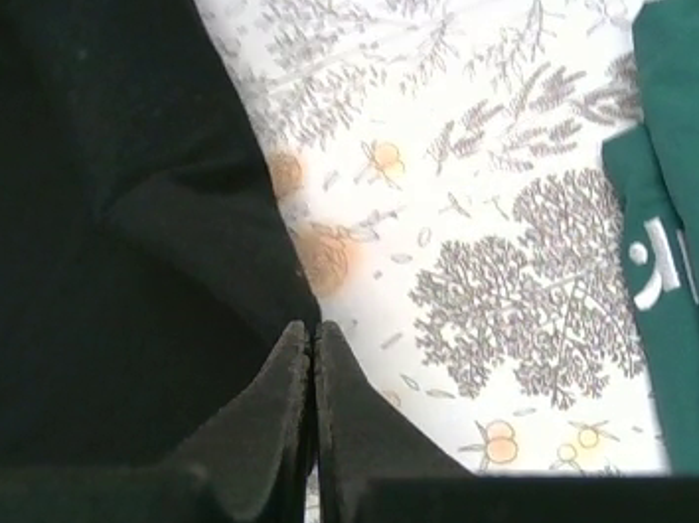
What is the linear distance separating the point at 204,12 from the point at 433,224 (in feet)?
0.466

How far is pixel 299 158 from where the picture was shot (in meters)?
0.317

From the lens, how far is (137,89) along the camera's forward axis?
0.858ft

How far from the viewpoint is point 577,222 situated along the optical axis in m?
0.291

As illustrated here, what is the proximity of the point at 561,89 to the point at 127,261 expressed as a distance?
187 millimetres

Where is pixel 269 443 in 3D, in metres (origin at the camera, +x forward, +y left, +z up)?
(0.088, 0.009, -0.021)

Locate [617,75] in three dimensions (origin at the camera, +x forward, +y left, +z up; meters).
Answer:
(0.299, -0.102, 0.071)

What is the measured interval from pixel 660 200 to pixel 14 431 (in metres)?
0.262

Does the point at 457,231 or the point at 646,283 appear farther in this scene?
the point at 457,231

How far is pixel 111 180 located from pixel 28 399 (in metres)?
0.121

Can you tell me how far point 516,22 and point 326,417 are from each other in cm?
25.2

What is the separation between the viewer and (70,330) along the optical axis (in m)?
0.316

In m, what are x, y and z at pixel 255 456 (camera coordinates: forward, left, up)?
(0.084, 0.010, -0.021)

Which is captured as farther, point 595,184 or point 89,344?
point 89,344

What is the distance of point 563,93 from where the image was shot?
0.989 ft

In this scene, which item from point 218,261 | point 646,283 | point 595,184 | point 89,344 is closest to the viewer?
point 218,261

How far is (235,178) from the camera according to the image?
253mm

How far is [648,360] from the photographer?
273mm

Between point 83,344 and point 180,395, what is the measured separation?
4.8 centimetres

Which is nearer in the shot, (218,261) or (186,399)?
(218,261)

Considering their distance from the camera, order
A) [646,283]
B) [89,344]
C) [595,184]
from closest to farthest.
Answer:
1. [646,283]
2. [595,184]
3. [89,344]

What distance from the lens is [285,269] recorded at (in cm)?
23.4

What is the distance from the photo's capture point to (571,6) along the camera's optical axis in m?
0.308
